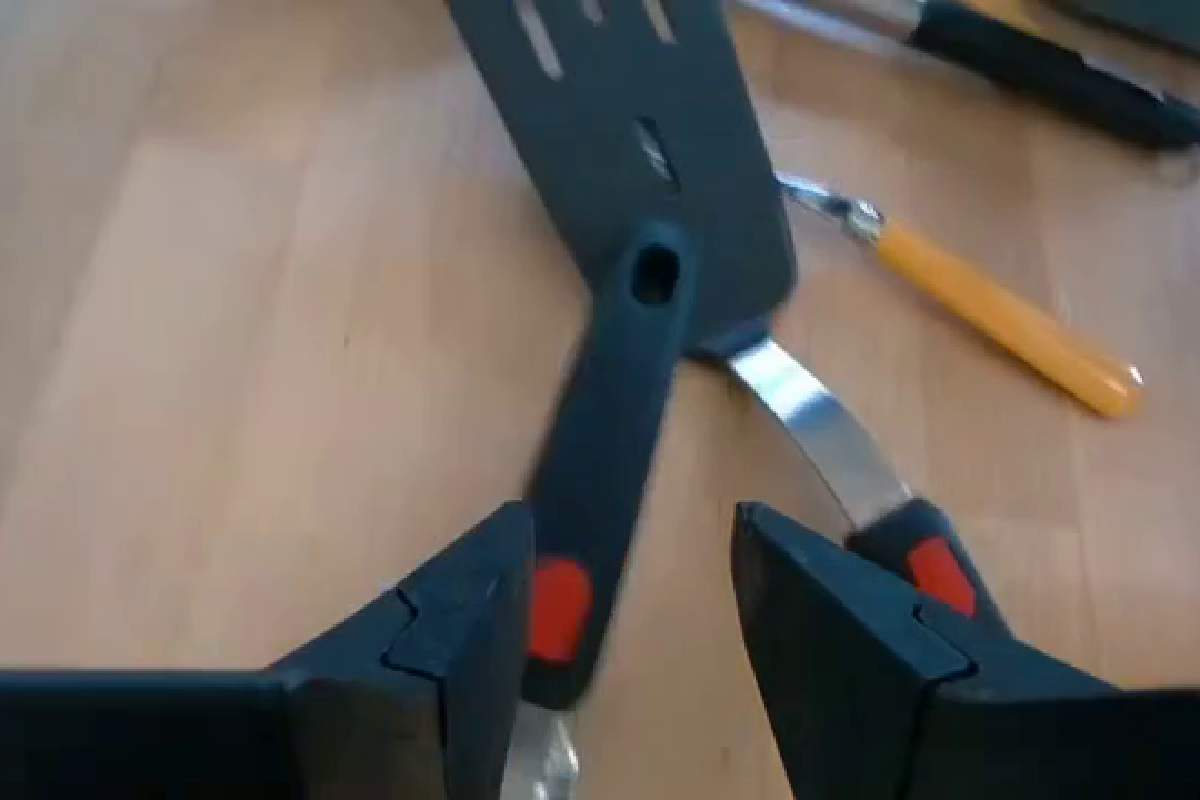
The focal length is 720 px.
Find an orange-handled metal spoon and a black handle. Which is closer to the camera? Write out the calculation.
Orange-handled metal spoon: at (1098, 378), depth ≈ 21.5 cm
Black handle: at (590, 476), depth ≈ 15.4 cm
Comparison: 15.4 < 21.5
Answer: black handle
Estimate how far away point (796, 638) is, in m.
0.08
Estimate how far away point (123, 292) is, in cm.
18.6
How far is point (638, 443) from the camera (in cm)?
15.9
